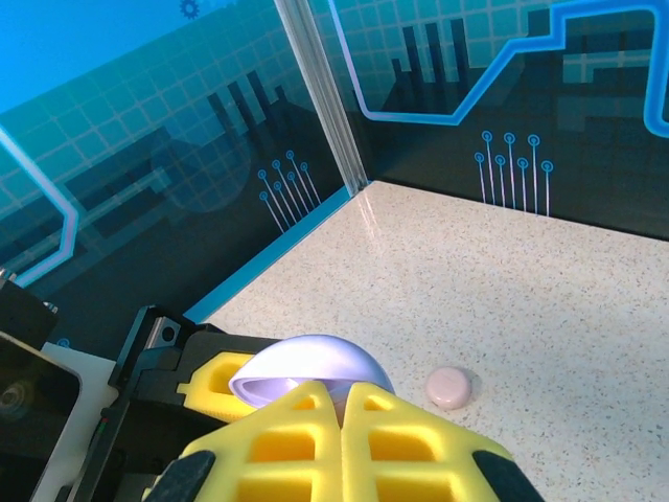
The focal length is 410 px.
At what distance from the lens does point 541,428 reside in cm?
40.3

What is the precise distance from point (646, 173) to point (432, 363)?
35.0 cm

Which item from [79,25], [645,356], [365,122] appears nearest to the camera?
[645,356]

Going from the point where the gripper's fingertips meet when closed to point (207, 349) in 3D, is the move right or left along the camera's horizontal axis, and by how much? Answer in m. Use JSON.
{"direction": "left", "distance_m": 0.045}

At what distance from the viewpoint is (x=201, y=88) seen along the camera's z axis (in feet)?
2.255

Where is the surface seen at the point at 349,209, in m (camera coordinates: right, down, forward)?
(0.028, -0.093, 0.842)

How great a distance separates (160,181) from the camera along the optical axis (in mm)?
687

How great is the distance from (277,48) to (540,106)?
47.3 cm

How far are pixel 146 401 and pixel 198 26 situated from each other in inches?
27.02

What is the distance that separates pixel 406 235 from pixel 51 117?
56.4cm

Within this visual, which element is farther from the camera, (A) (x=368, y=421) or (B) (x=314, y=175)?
(B) (x=314, y=175)

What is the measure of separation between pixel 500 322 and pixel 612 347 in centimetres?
12.0

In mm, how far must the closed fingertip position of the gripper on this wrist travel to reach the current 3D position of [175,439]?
86

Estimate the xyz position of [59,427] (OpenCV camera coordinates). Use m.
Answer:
(-0.083, 0.052, 0.121)

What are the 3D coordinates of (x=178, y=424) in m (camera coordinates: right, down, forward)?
(-0.058, 0.062, 0.148)

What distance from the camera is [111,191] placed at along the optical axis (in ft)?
2.115

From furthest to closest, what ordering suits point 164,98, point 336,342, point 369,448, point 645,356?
point 164,98 → point 645,356 → point 336,342 → point 369,448

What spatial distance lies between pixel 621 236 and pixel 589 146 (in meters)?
0.133

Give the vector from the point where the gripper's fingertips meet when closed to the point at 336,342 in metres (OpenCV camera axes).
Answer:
(-0.001, -0.011, 0.017)

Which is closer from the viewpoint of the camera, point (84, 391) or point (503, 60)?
point (84, 391)

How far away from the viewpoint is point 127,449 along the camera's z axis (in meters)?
0.133

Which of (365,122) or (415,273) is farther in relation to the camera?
(365,122)

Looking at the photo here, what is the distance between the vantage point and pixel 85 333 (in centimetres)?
67.8

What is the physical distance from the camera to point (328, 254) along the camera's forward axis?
74.7 centimetres

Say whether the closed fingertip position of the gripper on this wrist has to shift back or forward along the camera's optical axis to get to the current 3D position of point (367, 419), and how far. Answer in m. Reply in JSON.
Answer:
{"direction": "back", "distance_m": 0.021}

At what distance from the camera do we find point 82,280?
25.70 inches

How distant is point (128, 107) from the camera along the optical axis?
62.6 cm
